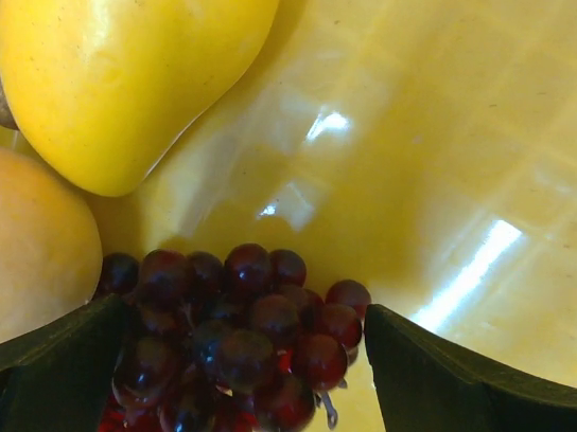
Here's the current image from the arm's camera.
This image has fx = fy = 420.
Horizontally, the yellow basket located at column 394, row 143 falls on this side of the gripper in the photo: right
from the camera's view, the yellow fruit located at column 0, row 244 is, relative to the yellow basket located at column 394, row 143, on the left.
